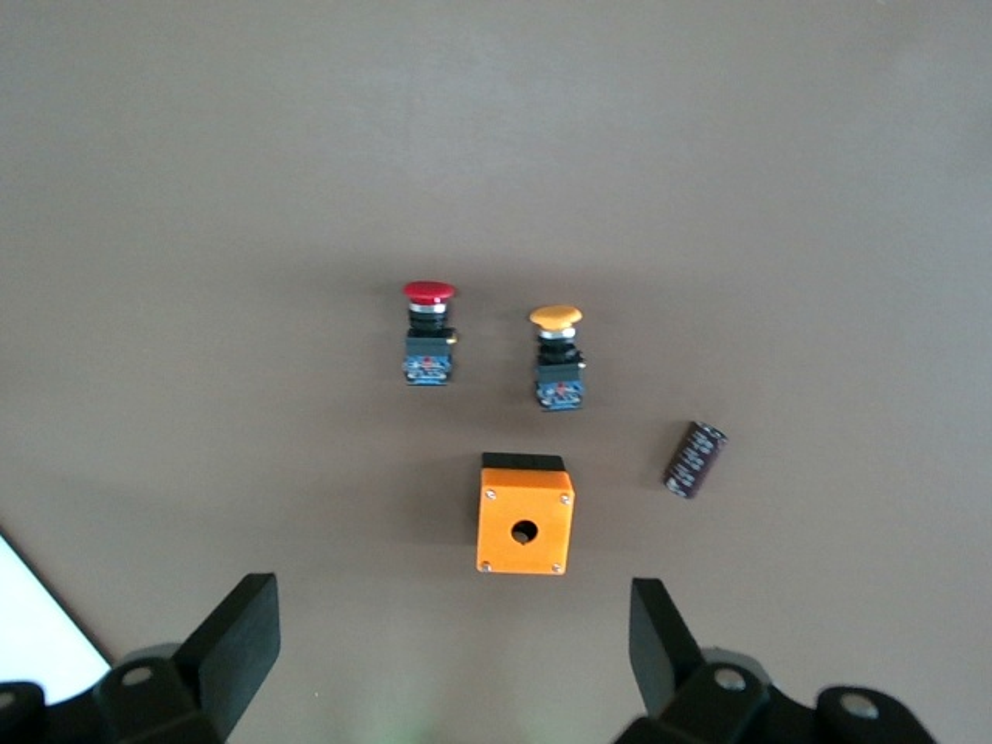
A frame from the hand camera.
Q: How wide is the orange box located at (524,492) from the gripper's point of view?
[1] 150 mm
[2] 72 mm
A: 2
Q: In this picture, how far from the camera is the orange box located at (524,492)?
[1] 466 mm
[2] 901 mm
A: 1
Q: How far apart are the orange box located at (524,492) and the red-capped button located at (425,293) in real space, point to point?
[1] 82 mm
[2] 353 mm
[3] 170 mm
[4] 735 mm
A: 3
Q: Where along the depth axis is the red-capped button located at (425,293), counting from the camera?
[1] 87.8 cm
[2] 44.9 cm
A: 2
